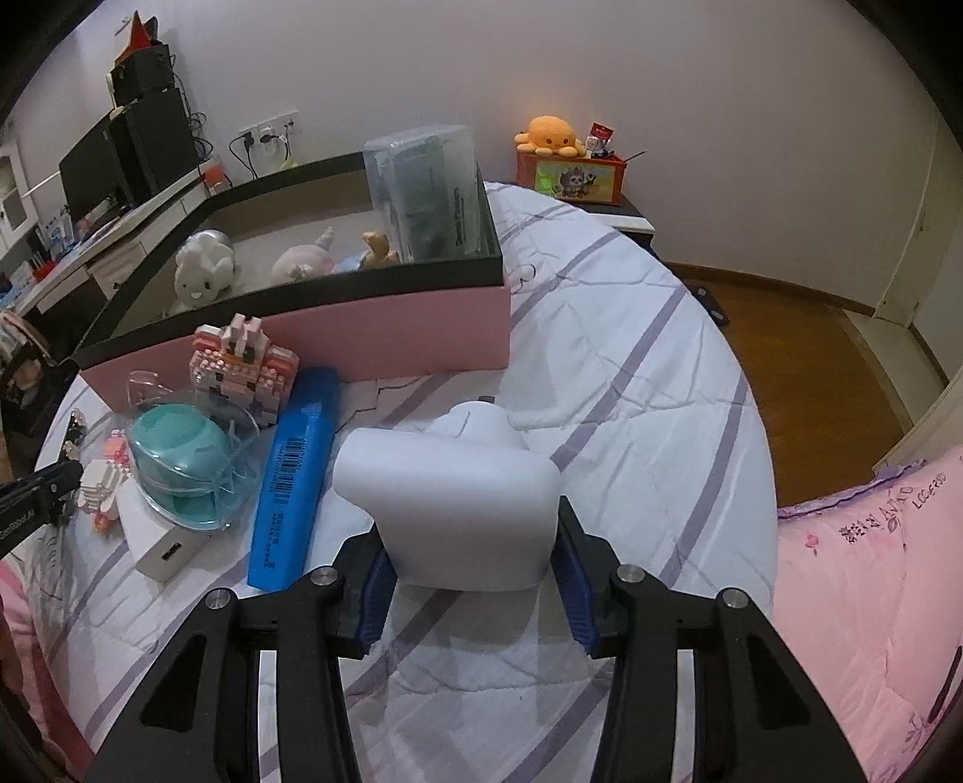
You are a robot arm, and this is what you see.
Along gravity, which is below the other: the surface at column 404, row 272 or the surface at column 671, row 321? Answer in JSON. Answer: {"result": "surface at column 671, row 321"}
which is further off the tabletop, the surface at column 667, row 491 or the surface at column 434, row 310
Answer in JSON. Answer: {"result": "surface at column 434, row 310"}
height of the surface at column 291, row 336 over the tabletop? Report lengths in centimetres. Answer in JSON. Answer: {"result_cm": 3.0}
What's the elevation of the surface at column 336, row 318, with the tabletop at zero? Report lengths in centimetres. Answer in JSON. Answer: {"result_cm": 3.6}
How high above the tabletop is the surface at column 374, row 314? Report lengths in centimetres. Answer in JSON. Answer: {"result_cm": 3.5}
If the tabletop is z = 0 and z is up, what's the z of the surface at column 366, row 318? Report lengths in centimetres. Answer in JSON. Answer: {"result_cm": 3.4}
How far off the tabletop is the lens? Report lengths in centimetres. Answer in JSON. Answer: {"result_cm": 12.4}
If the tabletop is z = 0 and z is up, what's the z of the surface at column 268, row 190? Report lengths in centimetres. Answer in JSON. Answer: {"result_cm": 4.1}
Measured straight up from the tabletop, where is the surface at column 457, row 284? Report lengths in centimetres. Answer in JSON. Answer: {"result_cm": 4.4}
